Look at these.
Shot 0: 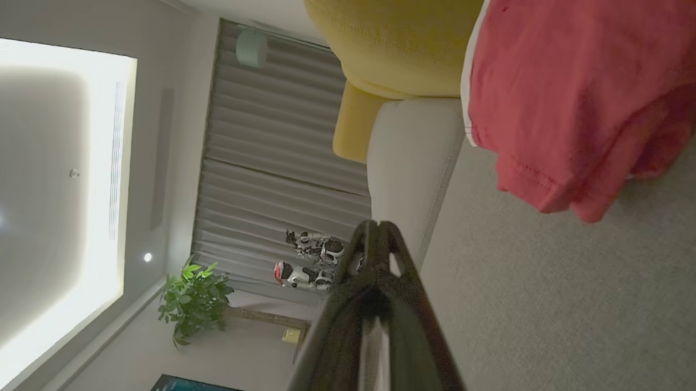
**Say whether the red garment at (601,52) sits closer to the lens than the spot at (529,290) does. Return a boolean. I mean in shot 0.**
true

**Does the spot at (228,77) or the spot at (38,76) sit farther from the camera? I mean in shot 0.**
the spot at (228,77)

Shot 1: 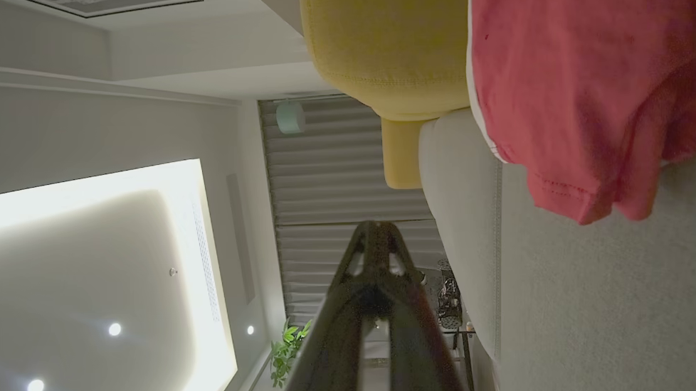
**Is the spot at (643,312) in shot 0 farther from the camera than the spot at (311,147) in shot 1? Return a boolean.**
false

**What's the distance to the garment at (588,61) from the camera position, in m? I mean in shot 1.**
0.132 meters

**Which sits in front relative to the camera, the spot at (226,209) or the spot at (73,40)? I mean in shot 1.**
the spot at (73,40)

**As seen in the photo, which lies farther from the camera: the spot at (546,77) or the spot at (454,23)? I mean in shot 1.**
the spot at (454,23)

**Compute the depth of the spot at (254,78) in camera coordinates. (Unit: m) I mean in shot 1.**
2.380 meters

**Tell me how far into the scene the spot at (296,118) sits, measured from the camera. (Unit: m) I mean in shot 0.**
3.835 meters

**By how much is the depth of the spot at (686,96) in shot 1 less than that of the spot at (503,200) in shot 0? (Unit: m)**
0.152 meters

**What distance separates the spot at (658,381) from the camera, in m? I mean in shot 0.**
0.132 meters

